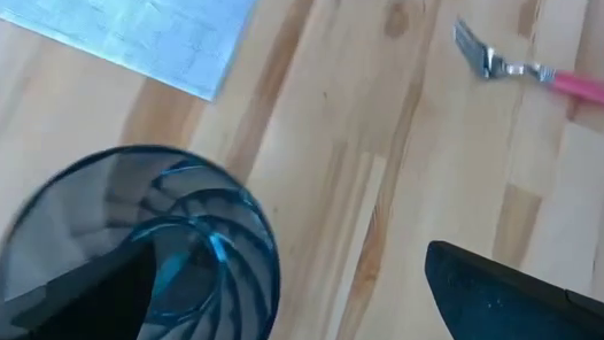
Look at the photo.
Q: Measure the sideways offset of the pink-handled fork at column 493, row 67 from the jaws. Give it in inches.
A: Around 6.7 in to the right.
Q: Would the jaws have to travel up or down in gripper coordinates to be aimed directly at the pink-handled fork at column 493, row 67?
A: You'd move up.
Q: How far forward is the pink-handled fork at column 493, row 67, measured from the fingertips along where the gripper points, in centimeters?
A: It's 21.1 cm.
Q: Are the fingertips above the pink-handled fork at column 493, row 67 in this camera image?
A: No.
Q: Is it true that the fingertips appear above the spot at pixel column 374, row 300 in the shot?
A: Yes.
